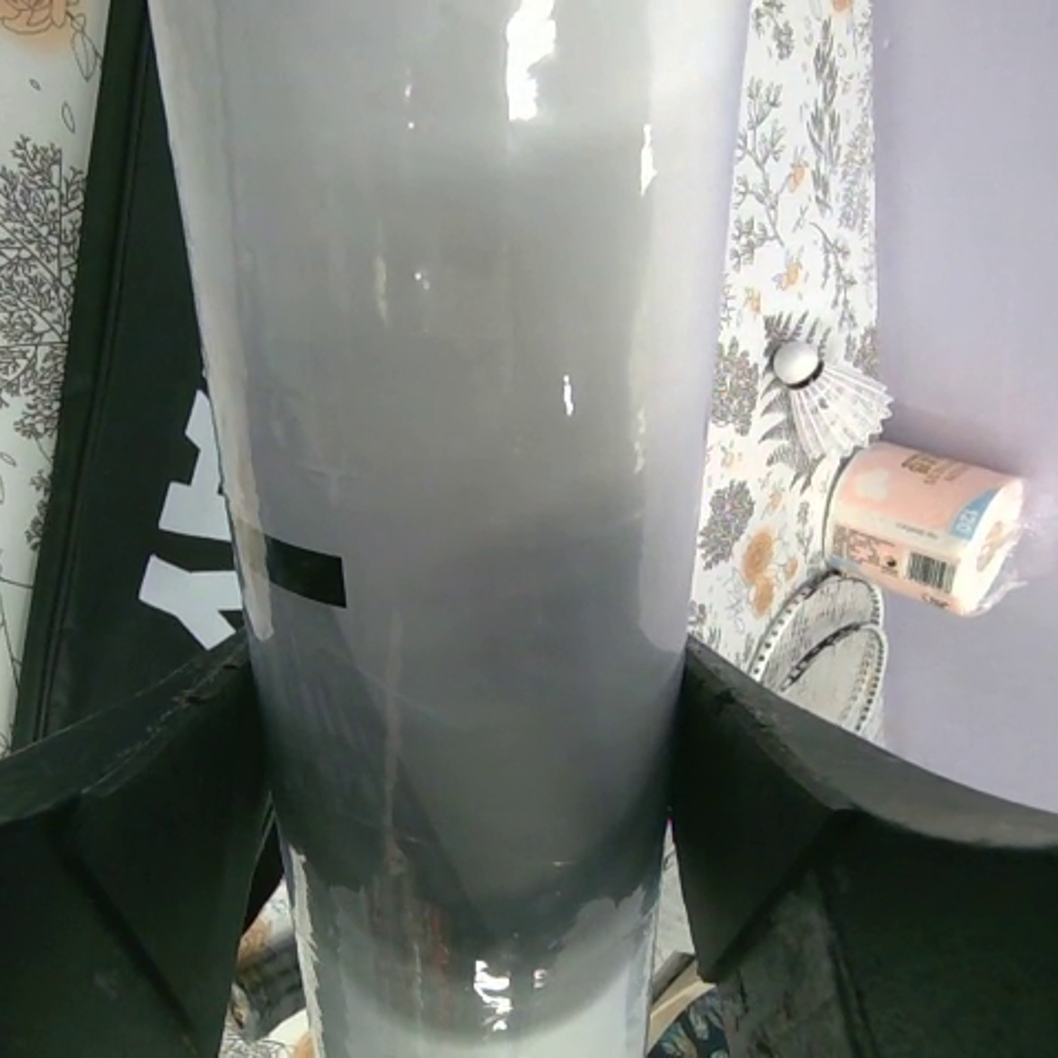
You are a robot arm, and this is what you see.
Which is smaller in the real world: the paper roll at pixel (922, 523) or the white shuttlecock?
(a) the paper roll
(b) the white shuttlecock
(b)
Which direction, right or left, would a robot push the paper roll to get it to the tube?
(a) right
(b) left
(b)
On the image's horizontal axis, does the white shuttlecock fall left or right of the tube?
(a) right
(b) left
(a)
So to get the white shuttlecock to the tube, are we moving it closer to the camera or farther from the camera?
(a) farther
(b) closer
(b)
To put the paper roll at the tube, which way in the frame must it move? Choose up or down.
(a) up
(b) down
(a)
Which is true of the tube compared with the paper roll: it is farther from the camera, or it is closer to the camera?
(a) farther
(b) closer
(b)
